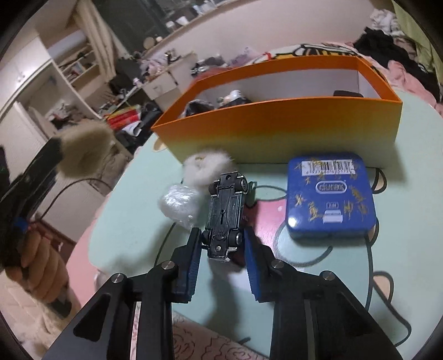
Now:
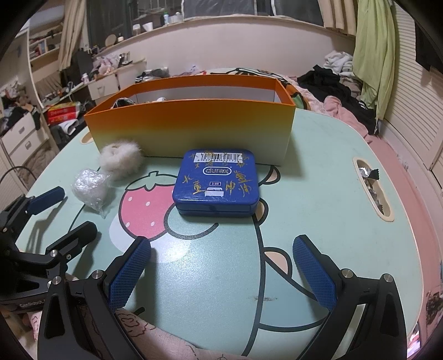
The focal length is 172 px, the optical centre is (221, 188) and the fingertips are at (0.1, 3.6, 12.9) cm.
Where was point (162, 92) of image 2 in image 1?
[234, 84]
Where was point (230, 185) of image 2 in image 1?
[348, 206]
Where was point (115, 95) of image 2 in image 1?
[181, 96]
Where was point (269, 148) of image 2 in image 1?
[376, 150]
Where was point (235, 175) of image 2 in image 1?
[351, 193]
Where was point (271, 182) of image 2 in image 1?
[379, 190]
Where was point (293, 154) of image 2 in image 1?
[395, 153]
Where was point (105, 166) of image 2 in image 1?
[194, 181]
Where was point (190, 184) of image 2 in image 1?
[305, 207]
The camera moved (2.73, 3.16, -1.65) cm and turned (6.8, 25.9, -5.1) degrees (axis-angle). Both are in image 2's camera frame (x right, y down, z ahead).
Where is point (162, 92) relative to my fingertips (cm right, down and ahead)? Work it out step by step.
Same point in image 1: (234, 84)
Lens distortion: too large to triangulate
Depth by eye ≈ 24.4 cm
Right of the camera ≈ -9.9 cm
Down from the camera ≈ -16.2 cm
From the fingertips = (right, down, depth) − fingertips = (-9.9, -16.2, 24.4) − (0.1, 3.6, 12.9) = (-10.0, -19.8, 11.5) cm
Between the fingers? no
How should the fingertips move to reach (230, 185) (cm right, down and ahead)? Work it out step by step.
Same point in image 1: (348, 206)
Lens distortion: too large to triangulate
Depth by eye ≈ 12.8 cm
Right of the camera = (x − centre x) × depth ÷ focal length = (230 − 221) × 12.8 ÷ 172 = 0.7 cm
Down from the camera = (y − centre y) × depth ÷ focal length = (185 − 188) × 12.8 ÷ 172 = -0.2 cm
From the fingertips = (right, down, depth) − fingertips = (0.7, -0.2, 12.8) − (0.1, 3.6, 12.9) = (0.6, -3.8, -0.1) cm
Between the fingers? no
